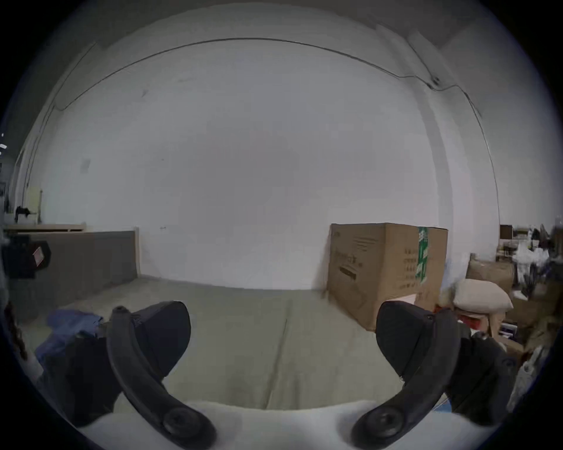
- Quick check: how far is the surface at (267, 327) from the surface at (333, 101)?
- 68.6 inches
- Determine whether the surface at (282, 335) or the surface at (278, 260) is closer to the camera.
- the surface at (282, 335)
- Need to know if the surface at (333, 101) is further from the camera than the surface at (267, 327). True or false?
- true
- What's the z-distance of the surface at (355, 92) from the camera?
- 47.7 inches
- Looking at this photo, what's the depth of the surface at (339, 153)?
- 47.0 inches
